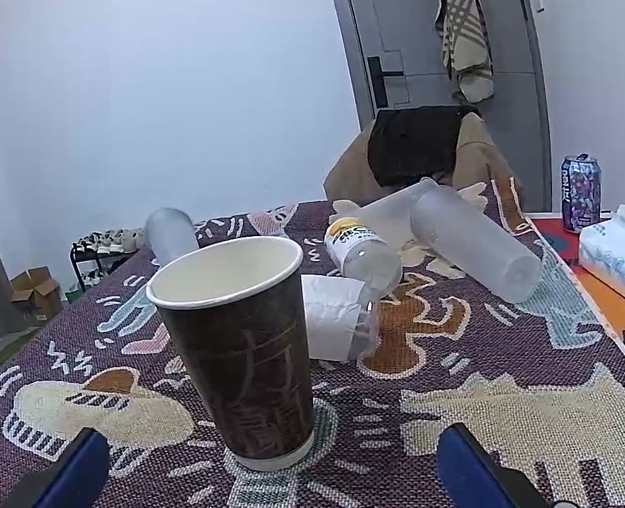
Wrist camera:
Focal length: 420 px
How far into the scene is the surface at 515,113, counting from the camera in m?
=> About 1.67 m from the camera.
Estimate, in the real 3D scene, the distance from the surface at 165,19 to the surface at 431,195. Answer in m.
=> About 1.87 m apart.
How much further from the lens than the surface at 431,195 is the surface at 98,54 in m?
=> 1.33 m, approximately.
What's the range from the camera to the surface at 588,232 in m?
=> Roughly 0.42 m.
